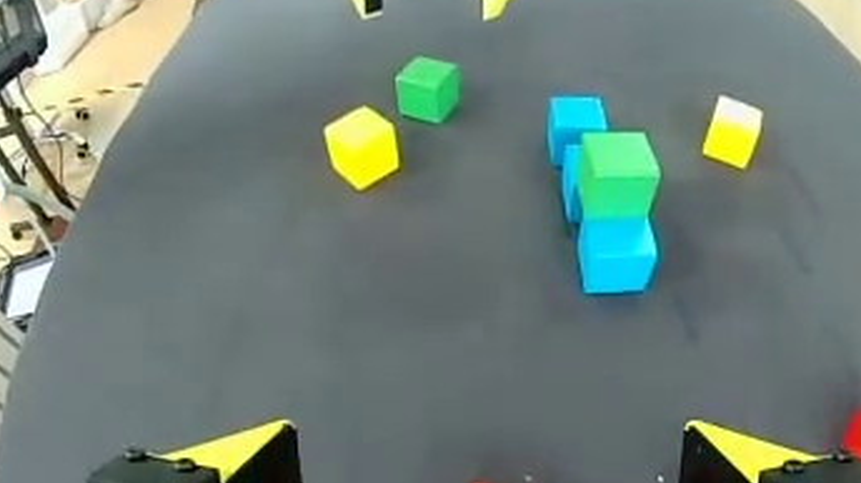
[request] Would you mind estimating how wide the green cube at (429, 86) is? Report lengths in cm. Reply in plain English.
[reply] 4.0 cm wide.
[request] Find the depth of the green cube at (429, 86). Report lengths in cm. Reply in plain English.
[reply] 31.4 cm, roughly.
